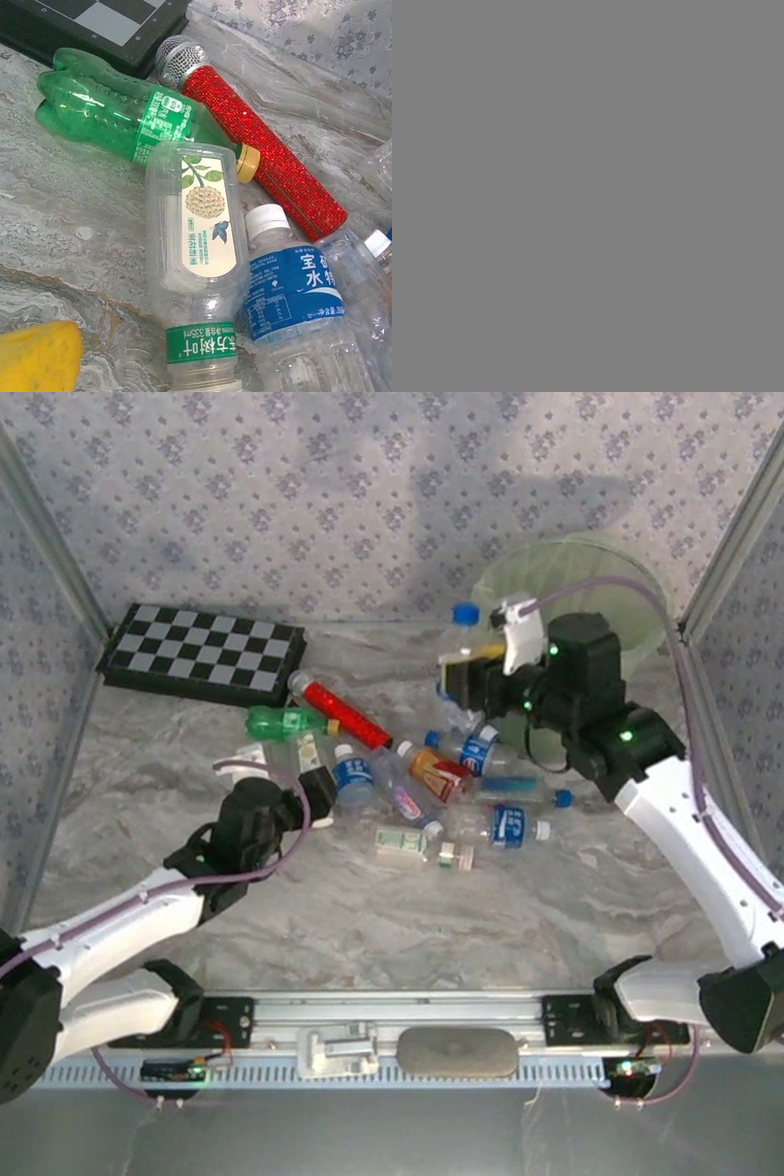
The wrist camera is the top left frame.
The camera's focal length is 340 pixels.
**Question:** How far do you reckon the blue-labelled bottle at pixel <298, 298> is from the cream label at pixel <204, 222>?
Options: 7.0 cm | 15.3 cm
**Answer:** 7.0 cm

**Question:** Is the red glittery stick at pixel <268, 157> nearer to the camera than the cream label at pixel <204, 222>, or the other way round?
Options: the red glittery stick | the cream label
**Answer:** the cream label

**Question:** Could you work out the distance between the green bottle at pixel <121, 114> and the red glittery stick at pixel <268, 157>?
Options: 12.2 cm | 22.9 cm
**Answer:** 12.2 cm

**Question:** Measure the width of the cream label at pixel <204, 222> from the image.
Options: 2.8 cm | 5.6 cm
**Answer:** 2.8 cm

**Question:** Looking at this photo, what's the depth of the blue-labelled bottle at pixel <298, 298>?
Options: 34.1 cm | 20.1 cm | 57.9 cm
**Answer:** 20.1 cm

